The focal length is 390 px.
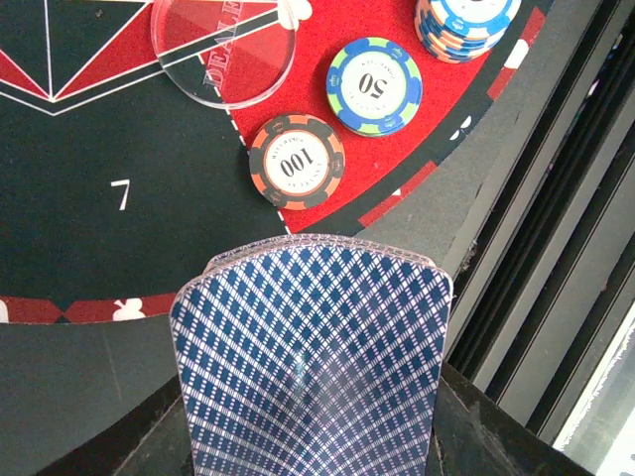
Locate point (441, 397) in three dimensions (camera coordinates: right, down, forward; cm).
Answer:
(2.3, 2.9, 7.3)

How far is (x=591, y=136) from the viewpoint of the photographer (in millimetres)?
193

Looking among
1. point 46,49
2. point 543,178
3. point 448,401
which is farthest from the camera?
point 543,178

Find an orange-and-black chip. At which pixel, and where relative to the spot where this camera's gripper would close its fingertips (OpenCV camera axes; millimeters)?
(297, 163), offset (-10, -66, 69)

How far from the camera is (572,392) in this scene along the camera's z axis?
204mm

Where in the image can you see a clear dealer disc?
(223,49)

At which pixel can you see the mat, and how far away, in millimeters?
(99, 150), 171 millimeters

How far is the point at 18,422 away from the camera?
18.3 centimetres

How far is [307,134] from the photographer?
16.4 cm

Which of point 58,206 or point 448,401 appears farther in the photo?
point 58,206

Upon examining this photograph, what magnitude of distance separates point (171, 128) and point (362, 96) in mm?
85

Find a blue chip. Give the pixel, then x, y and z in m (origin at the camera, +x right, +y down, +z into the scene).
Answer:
[374,85], at (0.024, -0.066, 0.164)

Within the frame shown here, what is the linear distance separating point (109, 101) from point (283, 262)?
144mm

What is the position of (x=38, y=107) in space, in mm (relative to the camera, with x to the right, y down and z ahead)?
(-122, -58, 167)

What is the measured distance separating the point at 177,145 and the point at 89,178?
0.137 ft

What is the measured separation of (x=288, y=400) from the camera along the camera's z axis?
8.2 centimetres

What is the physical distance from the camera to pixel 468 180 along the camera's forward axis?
18.8cm

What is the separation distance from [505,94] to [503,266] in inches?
3.30

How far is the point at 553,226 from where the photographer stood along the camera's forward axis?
195 millimetres

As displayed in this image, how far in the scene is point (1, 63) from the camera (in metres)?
0.164

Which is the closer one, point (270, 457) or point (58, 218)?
point (270, 457)
